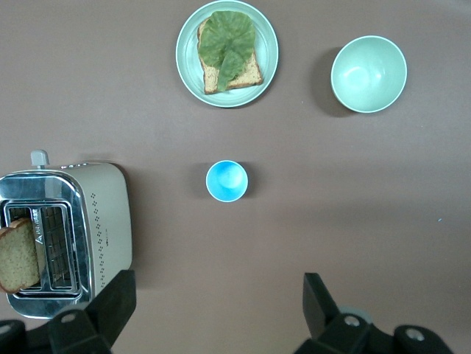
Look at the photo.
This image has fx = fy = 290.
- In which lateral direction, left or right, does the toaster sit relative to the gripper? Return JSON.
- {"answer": "left"}
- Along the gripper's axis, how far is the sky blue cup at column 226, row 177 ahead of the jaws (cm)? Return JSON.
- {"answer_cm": 43.2}
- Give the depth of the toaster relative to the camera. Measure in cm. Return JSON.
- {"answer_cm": 44.3}
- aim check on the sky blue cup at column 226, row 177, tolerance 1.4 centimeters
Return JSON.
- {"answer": false}
